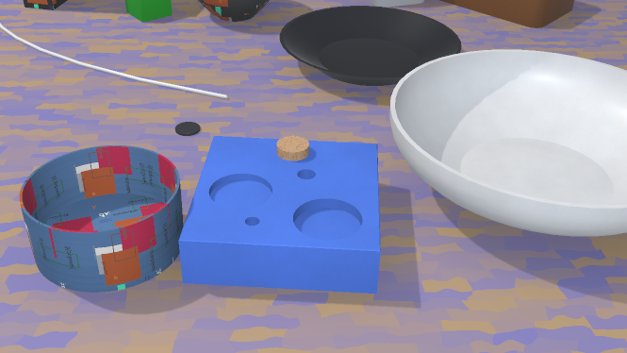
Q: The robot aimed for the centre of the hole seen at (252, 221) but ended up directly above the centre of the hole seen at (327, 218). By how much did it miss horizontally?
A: 4 centimetres
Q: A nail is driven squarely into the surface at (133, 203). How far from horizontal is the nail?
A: 90 degrees
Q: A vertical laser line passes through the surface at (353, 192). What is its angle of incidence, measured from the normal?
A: 0 degrees
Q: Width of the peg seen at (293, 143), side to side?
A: 2 centimetres
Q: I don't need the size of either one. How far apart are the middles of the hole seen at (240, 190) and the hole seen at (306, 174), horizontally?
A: 4 centimetres
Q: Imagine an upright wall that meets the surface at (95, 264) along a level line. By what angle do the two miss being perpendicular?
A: 89 degrees
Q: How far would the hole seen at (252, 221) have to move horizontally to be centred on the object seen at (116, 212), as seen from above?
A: 9 centimetres
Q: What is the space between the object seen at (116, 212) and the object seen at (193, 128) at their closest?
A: 9 centimetres
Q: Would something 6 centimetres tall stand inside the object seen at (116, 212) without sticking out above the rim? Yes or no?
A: no
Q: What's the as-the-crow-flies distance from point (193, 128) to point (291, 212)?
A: 17 centimetres
